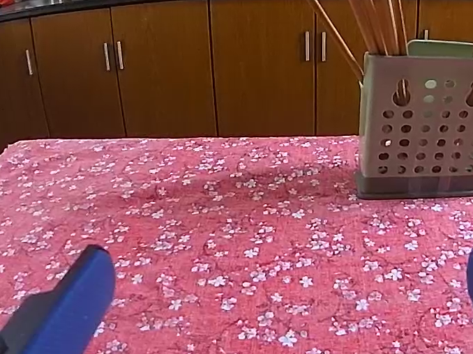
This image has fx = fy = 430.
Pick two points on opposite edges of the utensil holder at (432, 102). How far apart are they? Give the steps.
Physical size ≈ 15.3 cm
Opposite edges: (427, 196), (436, 40)
Apparent size = sqrt((436 - 427)^2 + (196 - 40)^2) = 156 px
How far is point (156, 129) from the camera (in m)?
1.630
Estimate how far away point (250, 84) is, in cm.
156.9
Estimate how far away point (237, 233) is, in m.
0.353
